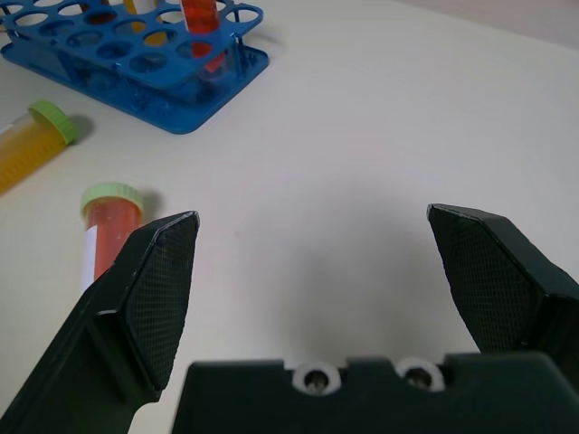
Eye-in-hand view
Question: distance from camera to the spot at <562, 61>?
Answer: 348 millimeters.

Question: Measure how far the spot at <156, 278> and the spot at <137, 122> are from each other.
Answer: 261 millimeters.

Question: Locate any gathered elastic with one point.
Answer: This photo doesn't show any gathered elastic.

